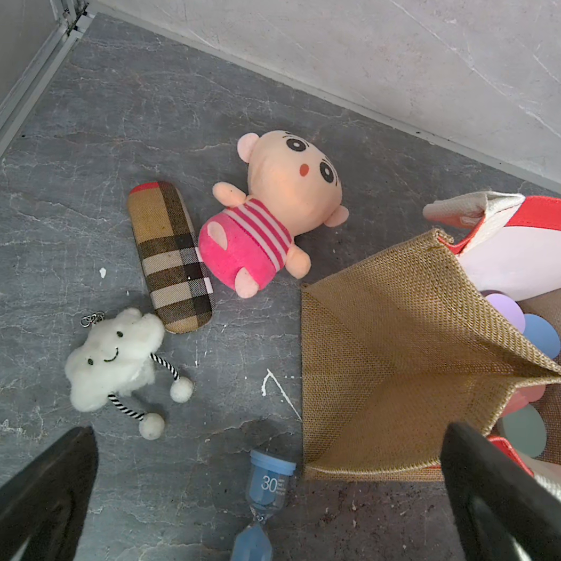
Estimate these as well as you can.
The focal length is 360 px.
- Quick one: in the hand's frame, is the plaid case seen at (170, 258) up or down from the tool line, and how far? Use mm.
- down by 86 millimeters
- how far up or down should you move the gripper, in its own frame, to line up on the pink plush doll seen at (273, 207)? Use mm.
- down by 44 millimeters
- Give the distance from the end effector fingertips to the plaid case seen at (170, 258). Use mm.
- 293 millimeters
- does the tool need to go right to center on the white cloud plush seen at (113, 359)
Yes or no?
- no
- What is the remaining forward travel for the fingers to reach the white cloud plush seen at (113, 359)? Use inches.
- 7.2 inches
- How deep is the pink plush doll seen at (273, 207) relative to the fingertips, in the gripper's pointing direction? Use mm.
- 288 millimeters
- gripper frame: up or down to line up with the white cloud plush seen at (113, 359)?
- down
